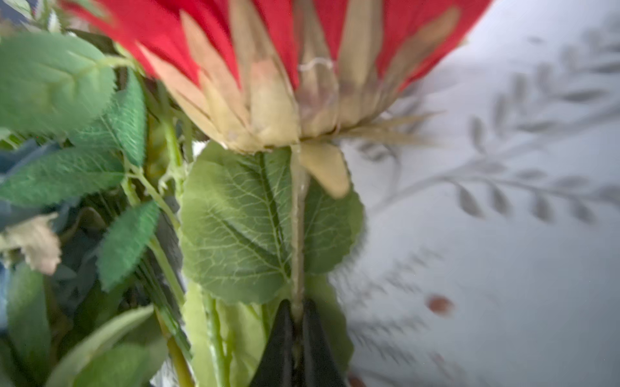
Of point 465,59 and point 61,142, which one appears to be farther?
point 61,142

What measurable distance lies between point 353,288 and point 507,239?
0.052 m

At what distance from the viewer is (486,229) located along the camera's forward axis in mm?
66

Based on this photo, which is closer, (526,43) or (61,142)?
(526,43)

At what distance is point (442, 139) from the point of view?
0.242 feet

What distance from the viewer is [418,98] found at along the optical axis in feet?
0.259

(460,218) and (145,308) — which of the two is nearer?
(460,218)

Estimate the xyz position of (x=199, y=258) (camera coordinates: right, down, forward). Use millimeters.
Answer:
(-38, 25, 83)

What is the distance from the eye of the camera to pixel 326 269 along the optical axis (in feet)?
0.280

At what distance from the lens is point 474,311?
2.59 inches

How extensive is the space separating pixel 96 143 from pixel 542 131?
16.4cm

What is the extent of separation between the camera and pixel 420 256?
7.5 centimetres

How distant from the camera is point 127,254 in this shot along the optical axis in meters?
0.082

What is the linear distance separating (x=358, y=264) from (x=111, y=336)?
0.110 meters

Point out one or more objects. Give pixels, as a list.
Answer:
- red flower [268, 50]

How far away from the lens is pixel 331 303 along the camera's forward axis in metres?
0.090

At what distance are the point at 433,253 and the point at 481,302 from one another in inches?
0.67

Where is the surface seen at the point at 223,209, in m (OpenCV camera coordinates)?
(-0.029, 0.007, 0.084)
